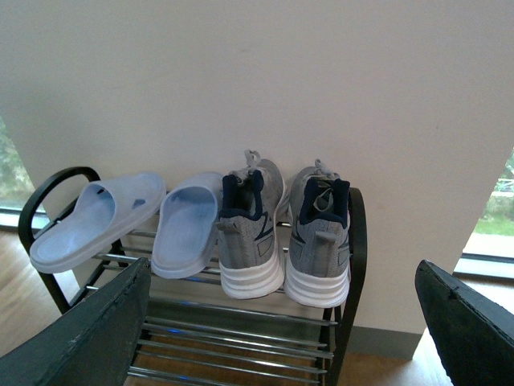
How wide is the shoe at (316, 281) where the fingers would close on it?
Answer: approx. 7.0 centimetres
